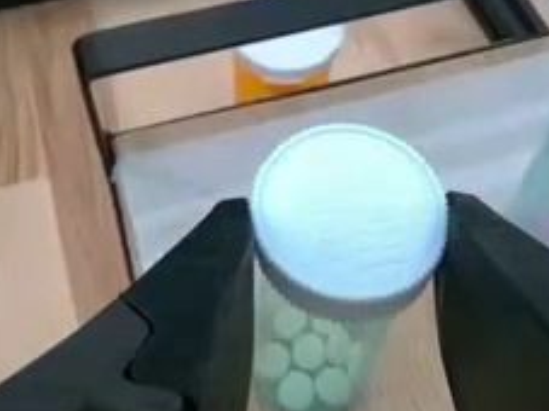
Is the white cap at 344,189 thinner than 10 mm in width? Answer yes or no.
No
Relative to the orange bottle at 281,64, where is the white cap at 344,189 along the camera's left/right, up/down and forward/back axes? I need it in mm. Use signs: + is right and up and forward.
(+3, -25, -202)
